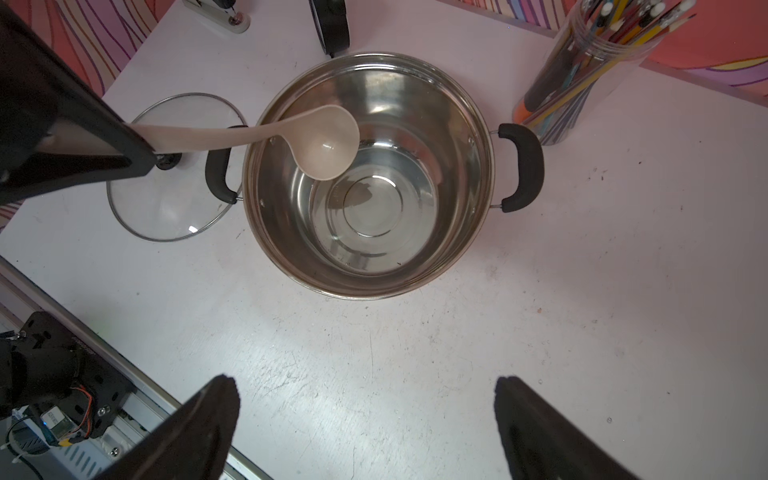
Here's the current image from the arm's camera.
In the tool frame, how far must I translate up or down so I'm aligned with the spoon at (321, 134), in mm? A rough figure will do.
up: 48

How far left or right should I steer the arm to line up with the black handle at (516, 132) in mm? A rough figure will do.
right: 141

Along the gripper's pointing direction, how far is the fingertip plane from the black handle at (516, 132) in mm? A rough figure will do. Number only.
220

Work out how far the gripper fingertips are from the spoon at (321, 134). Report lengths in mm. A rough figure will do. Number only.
306

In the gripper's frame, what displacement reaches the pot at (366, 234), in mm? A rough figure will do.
left: 9, down: 81, forward: 292

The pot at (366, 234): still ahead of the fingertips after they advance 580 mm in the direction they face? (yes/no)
No.

